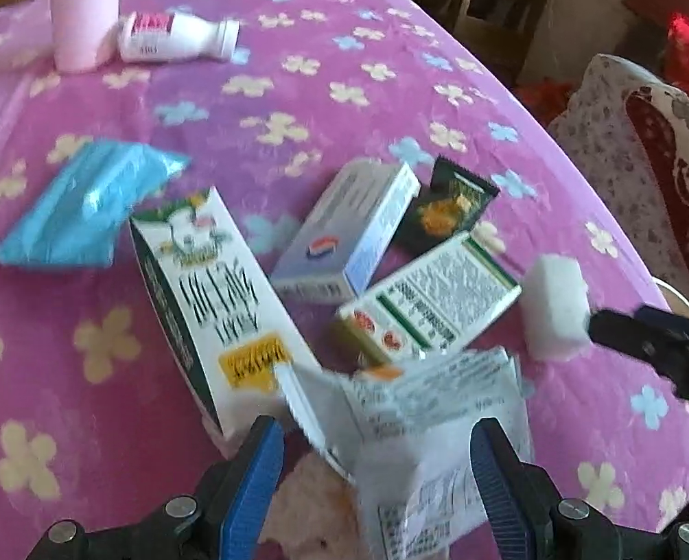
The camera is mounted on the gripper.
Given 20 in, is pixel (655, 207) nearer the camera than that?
nope
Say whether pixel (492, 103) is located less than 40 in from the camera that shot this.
yep
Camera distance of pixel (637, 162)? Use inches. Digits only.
29.8
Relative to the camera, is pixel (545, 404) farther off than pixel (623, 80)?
nope
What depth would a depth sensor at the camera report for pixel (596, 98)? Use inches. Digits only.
33.4
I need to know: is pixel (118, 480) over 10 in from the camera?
nope
